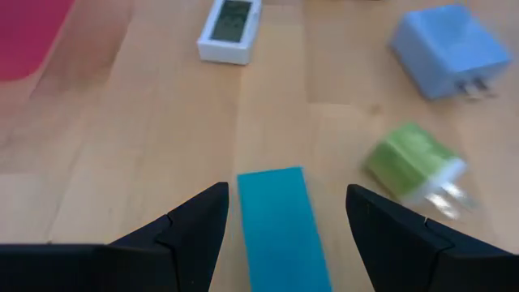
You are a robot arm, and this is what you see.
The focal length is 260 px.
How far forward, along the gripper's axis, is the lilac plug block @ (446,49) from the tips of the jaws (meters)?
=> around 0.075 m
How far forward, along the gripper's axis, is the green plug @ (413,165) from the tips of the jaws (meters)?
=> around 0.016 m
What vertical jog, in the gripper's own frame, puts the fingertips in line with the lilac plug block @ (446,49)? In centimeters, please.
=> 5.8 cm up
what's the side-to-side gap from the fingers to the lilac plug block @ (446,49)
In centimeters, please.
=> 10.3 cm to the right
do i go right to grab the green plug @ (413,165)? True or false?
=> true
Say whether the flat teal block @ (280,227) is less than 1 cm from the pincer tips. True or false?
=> false
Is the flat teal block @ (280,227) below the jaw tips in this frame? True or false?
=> true
